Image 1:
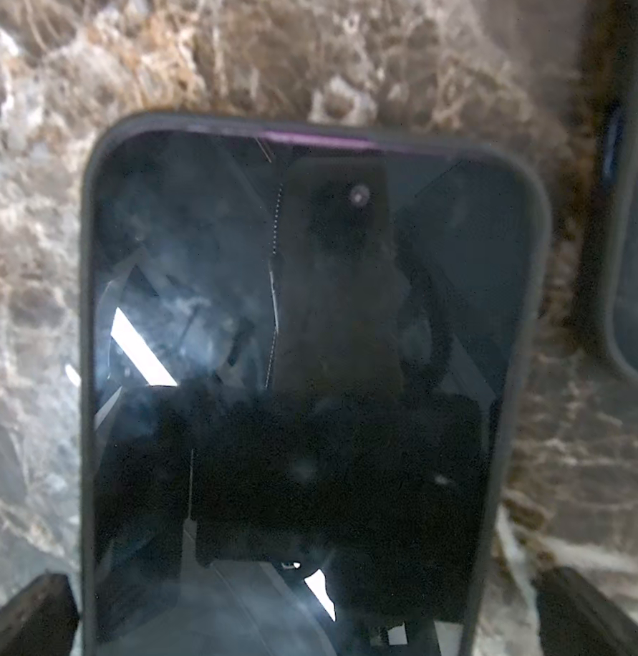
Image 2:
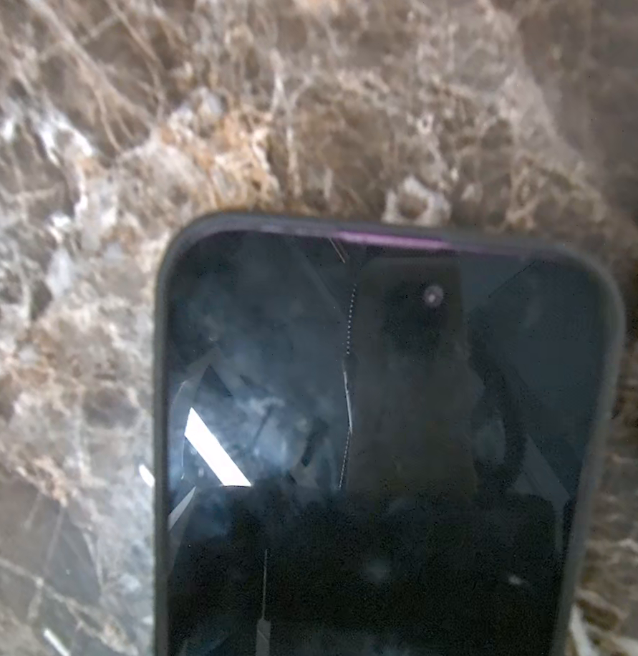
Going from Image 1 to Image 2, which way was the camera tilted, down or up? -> up
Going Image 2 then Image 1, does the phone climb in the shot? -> yes
